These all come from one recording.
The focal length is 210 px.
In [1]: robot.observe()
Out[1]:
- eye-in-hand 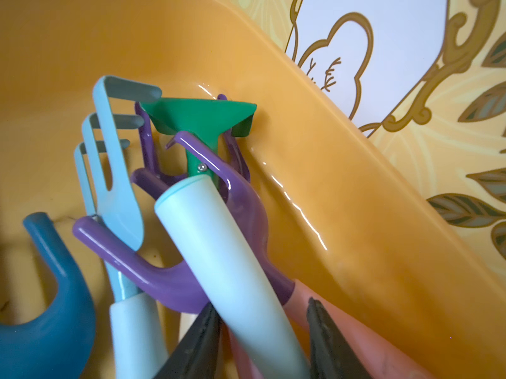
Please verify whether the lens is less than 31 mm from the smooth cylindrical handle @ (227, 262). No.
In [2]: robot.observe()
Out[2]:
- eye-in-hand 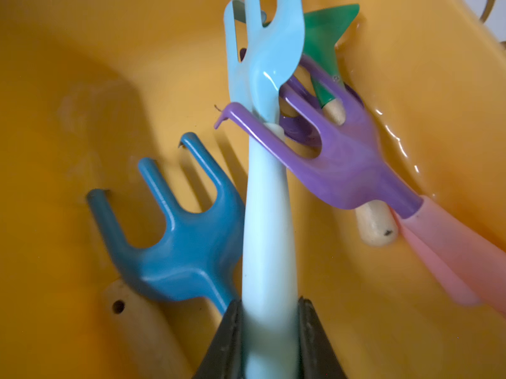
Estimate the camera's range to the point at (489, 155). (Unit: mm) 113
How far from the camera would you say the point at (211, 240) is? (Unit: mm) 118
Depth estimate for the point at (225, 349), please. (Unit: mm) 66
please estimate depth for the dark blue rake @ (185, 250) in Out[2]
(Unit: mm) 116
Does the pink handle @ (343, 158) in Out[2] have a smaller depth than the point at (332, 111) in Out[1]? Yes.
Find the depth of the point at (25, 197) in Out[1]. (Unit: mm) 137
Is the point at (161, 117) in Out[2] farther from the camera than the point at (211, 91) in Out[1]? No.
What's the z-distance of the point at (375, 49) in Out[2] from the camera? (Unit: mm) 152
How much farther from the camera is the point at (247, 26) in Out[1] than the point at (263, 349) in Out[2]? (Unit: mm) 88
